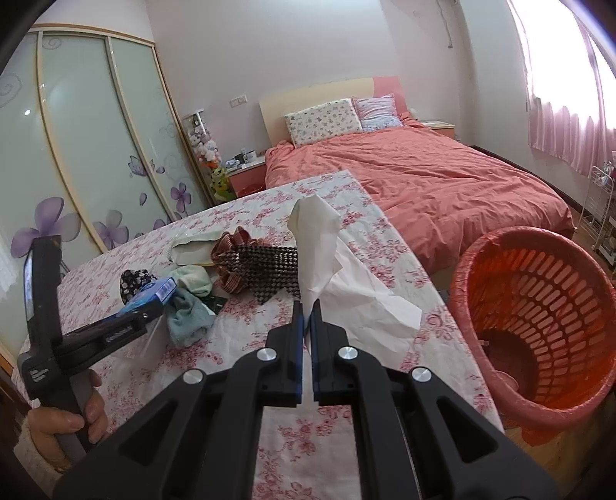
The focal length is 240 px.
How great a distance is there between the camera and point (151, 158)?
152.4cm

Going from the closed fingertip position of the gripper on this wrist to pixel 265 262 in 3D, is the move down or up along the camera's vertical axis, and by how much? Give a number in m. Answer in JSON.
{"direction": "up", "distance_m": 0.024}

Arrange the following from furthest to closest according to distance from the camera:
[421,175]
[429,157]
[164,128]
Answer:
1. [164,128]
2. [429,157]
3. [421,175]

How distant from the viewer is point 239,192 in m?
2.192

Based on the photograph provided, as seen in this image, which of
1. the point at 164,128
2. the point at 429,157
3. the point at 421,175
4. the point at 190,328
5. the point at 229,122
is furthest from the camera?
the point at 229,122

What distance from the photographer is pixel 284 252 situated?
277 millimetres

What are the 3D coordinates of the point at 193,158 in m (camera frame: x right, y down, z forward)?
(-1.231, -1.016, 2.225)

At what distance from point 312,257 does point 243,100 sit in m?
2.520

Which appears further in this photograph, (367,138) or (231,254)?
(367,138)

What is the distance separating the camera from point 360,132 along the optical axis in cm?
197.0

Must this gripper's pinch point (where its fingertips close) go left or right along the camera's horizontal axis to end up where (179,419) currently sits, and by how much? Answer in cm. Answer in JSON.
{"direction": "left", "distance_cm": 3.5}

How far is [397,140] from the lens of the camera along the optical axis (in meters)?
1.588

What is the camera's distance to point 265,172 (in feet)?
6.882

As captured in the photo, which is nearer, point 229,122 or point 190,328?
point 190,328

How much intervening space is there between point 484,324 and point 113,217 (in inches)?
68.60

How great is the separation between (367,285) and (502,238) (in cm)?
24.9

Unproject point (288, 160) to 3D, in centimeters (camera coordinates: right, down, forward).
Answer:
(-14.5, -71.2, 175.5)

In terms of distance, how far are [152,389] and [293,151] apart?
1.999 m

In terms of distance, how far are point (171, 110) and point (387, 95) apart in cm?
227.4

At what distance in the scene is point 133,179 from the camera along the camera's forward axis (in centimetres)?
132.1

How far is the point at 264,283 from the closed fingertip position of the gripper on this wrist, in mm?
148

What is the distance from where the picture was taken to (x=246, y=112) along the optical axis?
2.081m

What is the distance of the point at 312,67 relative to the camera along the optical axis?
1865 mm

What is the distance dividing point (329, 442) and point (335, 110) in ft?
7.726

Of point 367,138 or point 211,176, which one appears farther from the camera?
point 211,176

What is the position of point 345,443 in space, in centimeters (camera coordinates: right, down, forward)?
(2.7, 13.4, 12.3)

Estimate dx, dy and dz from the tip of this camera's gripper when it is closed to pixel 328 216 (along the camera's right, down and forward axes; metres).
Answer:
(0.012, -0.056, 0.004)
